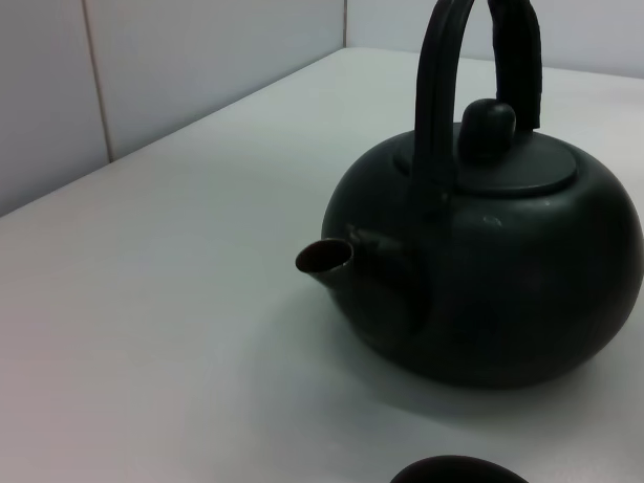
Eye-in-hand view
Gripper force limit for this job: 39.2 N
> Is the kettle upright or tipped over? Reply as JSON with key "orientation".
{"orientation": "upright"}
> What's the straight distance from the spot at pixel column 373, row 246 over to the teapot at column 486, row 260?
About 4.2 centimeters
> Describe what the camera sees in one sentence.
A dark, rounded kettle with a short spout and a tall overhead handle sits on a white surface with pale panels behind it, and part of a dark rounded object shows at the bottom edge.
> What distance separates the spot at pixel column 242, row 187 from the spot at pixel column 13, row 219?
About 14.7 centimeters
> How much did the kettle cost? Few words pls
Can't tell from a photo.
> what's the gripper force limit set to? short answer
39.2 N
